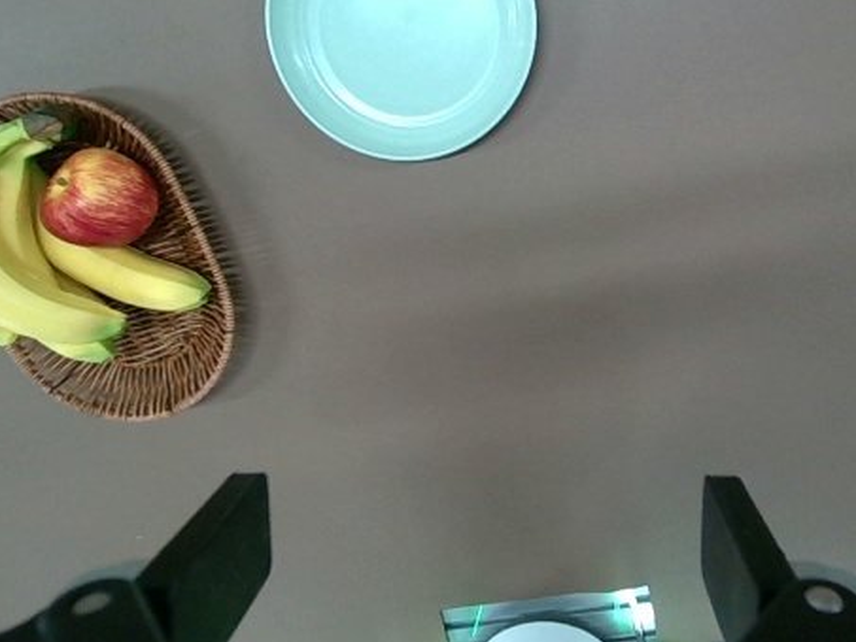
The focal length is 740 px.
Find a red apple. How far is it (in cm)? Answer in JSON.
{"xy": [102, 197], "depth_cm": 52.7}
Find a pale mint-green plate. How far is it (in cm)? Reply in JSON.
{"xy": [401, 12], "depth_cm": 54.2}
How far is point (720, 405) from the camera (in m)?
0.612
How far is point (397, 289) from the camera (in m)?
0.603
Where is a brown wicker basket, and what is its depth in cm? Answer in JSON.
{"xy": [171, 361], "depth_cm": 62.2}
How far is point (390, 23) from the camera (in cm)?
54.5
